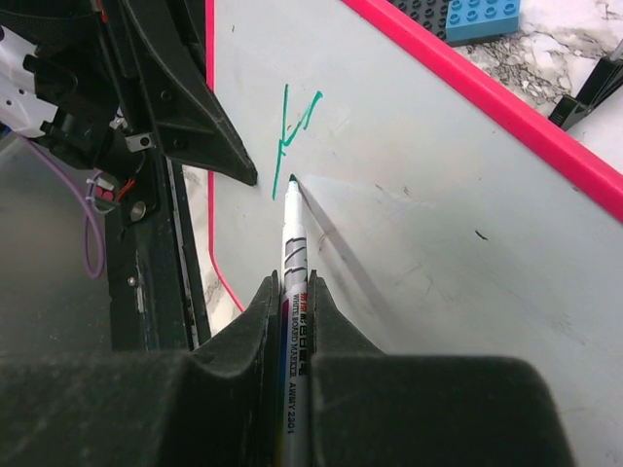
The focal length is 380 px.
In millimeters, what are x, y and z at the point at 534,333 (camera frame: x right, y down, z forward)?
(66, 29, 113)

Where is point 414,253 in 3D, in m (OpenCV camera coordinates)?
(0.036, 0.006, 0.139)

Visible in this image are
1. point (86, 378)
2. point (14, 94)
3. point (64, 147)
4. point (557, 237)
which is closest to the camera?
point (86, 378)

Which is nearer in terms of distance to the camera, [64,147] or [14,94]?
[14,94]

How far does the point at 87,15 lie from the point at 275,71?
183 mm

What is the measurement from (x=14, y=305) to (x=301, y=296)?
723 mm

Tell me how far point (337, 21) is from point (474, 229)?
79 millimetres

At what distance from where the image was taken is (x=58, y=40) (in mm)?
260

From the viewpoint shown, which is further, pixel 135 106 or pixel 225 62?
pixel 135 106

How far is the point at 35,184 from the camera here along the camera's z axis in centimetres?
72.1

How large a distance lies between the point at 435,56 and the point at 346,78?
1.40 inches

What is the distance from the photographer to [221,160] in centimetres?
22.5

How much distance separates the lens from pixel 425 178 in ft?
0.397

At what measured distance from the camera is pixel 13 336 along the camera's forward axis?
2.010ft

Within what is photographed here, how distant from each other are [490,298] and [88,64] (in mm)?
344

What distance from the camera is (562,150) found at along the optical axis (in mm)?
87

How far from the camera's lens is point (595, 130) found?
311 mm

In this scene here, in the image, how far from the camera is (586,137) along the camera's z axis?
0.313 m

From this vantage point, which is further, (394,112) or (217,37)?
(217,37)

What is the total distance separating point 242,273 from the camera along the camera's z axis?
295 millimetres

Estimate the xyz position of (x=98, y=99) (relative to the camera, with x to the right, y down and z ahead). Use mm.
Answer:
(-184, -116, 322)

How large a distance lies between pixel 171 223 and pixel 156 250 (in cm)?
4.2

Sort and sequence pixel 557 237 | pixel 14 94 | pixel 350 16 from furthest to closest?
pixel 14 94 → pixel 350 16 → pixel 557 237
